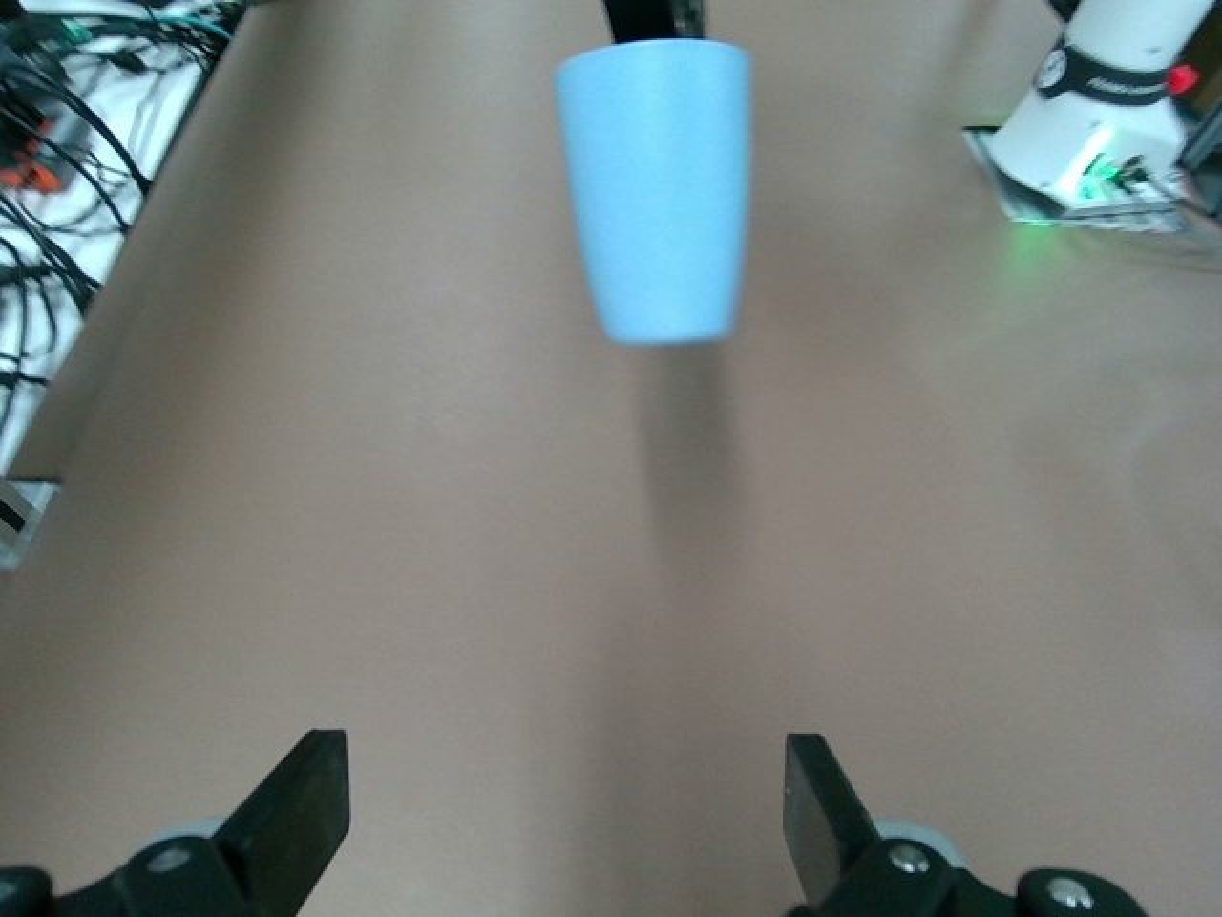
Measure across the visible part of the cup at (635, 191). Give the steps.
True size ≈ 7.7 cm
Endpoints: (569, 191), (749, 191)
Apparent size = 749 - 569 = 180 px
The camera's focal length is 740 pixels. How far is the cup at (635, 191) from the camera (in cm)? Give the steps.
Distance = focal length · true size / apparent size = 740 · 7.7 / 180 = 31.7 cm
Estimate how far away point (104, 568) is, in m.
0.508
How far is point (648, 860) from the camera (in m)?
0.433
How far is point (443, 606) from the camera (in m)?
0.514
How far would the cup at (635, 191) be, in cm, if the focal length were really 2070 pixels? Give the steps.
Distance = focal length · true size / apparent size = 2070 · 7.7 / 180 = 88.5 cm
